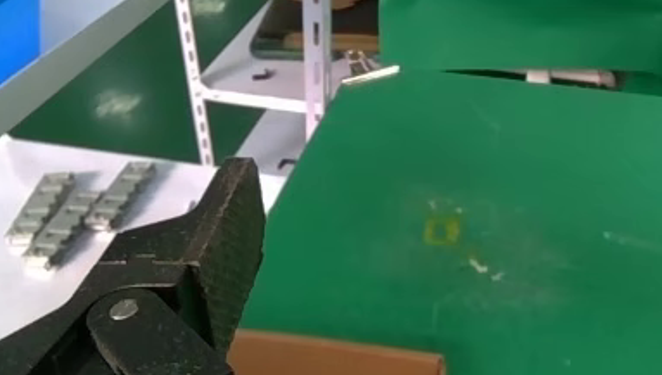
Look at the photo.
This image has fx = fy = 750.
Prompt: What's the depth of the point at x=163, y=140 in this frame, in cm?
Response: 212.6 centimetres

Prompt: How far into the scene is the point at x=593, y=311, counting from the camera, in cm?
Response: 60.7 centimetres

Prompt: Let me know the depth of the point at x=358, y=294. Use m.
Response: 0.635 metres

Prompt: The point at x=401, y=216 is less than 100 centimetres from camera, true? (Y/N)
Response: Y

